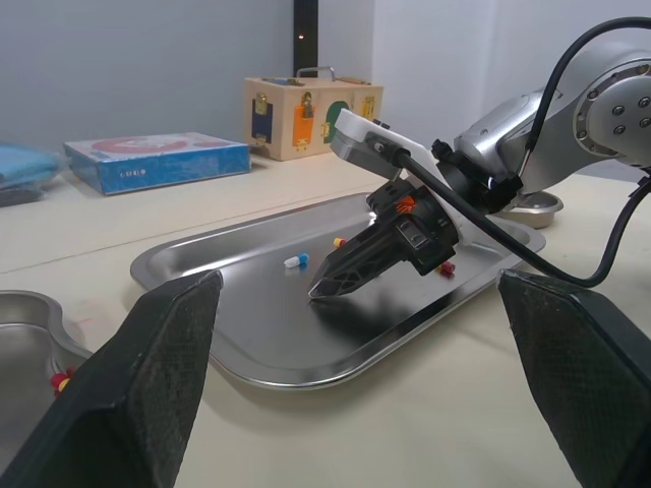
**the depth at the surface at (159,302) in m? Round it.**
0.07 m

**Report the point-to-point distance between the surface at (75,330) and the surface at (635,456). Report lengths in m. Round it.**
0.28 m

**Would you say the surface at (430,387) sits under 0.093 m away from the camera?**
no

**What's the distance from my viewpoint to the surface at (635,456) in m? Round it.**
0.06 m

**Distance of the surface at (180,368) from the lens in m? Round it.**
0.07 m

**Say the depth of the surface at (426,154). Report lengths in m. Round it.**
0.24 m

